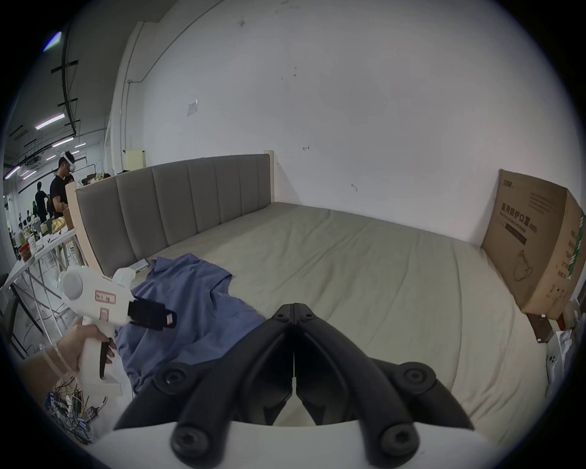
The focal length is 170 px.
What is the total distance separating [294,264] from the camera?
1.782ft

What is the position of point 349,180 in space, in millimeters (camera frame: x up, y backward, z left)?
(329, -982, -342)

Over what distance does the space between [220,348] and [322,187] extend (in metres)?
1.024

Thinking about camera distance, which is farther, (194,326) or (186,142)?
(186,142)

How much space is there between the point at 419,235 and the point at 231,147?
153.1 centimetres

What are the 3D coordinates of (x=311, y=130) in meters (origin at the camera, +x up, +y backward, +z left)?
(0.661, -0.967, -0.116)

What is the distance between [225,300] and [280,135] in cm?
110.0

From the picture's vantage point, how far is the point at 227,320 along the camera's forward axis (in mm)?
340

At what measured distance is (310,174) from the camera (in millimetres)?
1089

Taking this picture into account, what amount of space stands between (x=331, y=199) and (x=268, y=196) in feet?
1.443

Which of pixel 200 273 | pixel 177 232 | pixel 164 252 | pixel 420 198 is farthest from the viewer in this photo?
pixel 420 198

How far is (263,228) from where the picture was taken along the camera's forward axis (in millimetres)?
807

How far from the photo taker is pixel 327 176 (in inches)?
40.89

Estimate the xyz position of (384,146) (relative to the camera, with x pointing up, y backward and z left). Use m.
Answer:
(0.490, -0.799, -0.511)

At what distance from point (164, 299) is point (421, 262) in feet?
2.805

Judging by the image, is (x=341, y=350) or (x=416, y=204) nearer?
(x=341, y=350)

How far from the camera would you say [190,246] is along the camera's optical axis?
64.4 centimetres

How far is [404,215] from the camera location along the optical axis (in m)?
0.879

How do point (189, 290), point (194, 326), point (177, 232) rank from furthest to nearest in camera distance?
point (177, 232) > point (189, 290) > point (194, 326)

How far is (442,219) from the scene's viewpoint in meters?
0.758

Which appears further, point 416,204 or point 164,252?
point 416,204

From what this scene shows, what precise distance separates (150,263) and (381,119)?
4.214 feet

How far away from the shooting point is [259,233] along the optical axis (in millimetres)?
755
